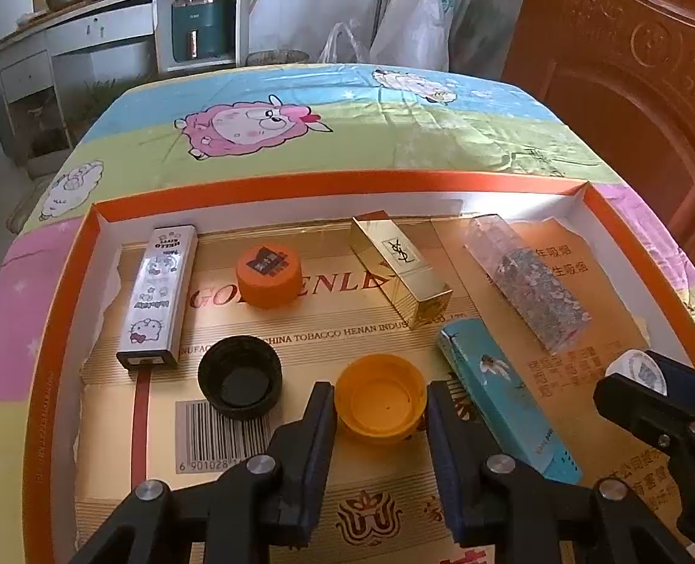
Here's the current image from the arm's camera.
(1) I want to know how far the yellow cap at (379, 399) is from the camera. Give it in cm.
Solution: 12.3 cm
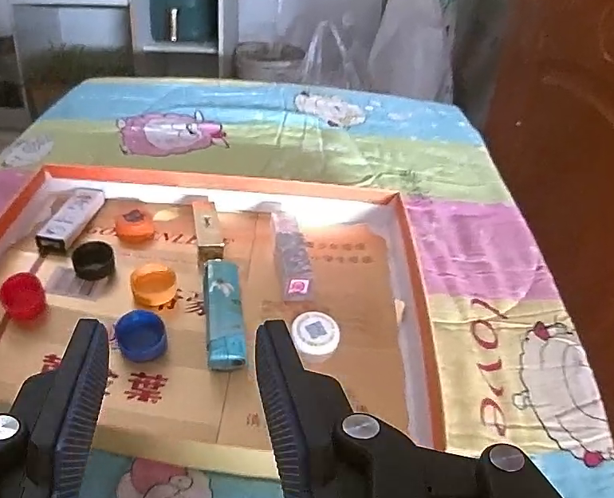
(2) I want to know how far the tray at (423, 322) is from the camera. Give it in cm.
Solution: 29.3 cm
